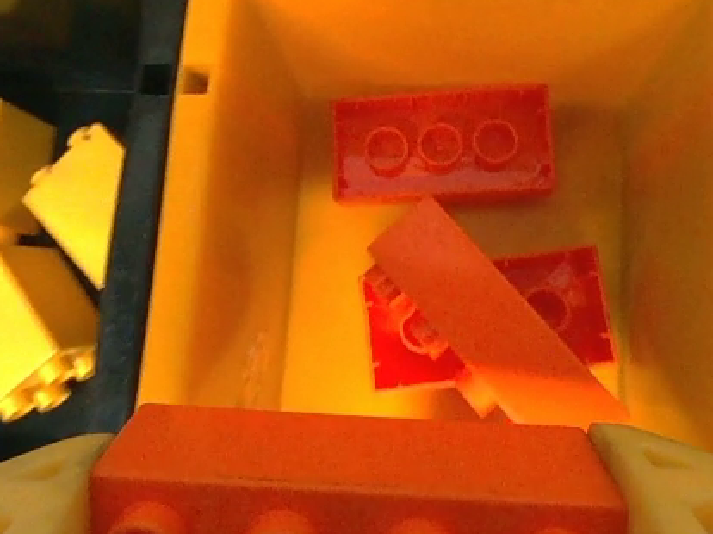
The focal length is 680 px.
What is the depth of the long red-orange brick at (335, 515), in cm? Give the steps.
Real size ≈ 5.7 cm
Edges: (90, 515), (626, 515)
Size in the image = 626 - 90 = 536 px
Distance = focal length × real size / size in the image = 680 × 5.7 / 536 = 7.2 cm
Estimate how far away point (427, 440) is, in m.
0.080
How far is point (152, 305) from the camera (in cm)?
13.5
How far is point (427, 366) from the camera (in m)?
0.175
